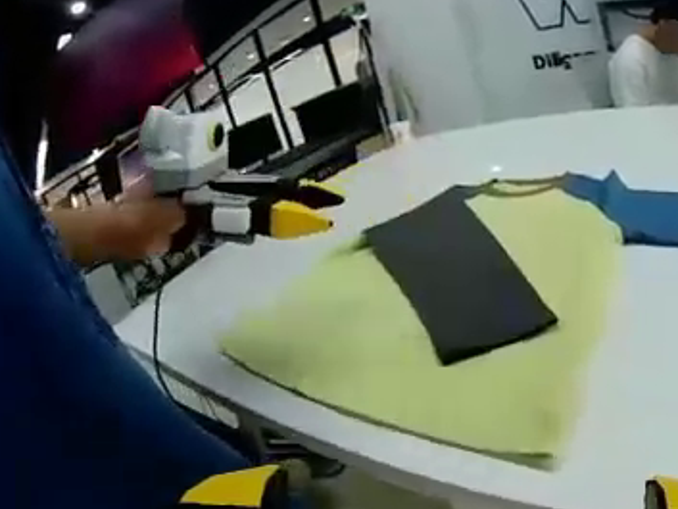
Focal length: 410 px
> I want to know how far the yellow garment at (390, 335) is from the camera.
I'd estimate 32.8 cm.
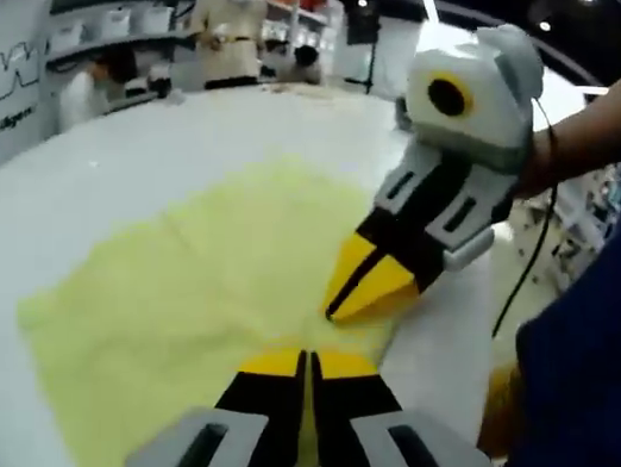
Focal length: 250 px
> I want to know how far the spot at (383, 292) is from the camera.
I'd estimate 12.4 cm.
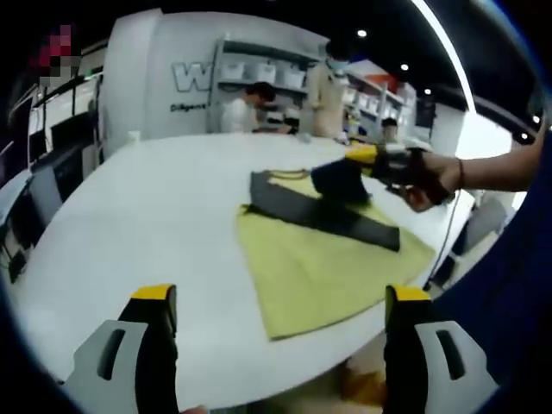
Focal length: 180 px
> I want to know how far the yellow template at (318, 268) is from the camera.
I'd estimate 24.6 cm.
